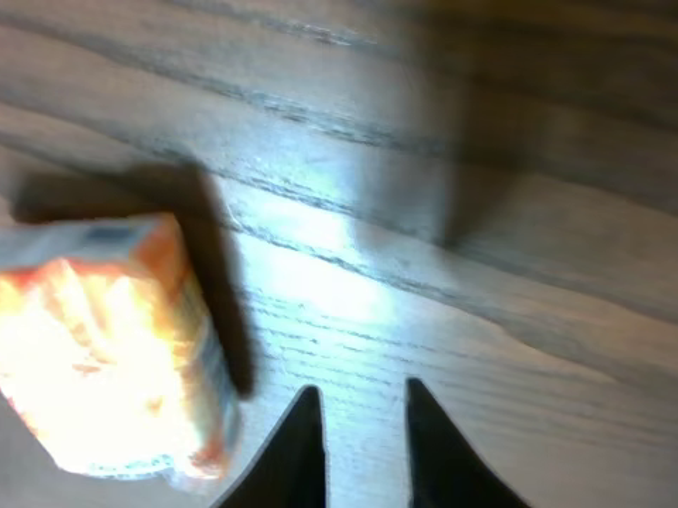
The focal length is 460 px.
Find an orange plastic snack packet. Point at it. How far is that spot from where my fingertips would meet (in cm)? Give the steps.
Where the fingertips would meet: at (349, 420), depth ~ 9.5 cm
Orange plastic snack packet: at (67, 297), depth ~ 9.5 cm
Ahead = object depth - fingertip depth = 9.5 - 9.5 = 0.0 cm
Right of the fingertips ~ -5.9 cm
Down from the fingertips ~ -2.5 cm
Total distance = sqrt(ahead**2 + right**2 + down**2) = sqrt(0.0**2 + (-5.9)**2 + (-2.5)**2) = 6.4 cm
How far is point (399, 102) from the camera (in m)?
0.088
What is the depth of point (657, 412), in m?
0.122
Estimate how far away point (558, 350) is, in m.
0.115
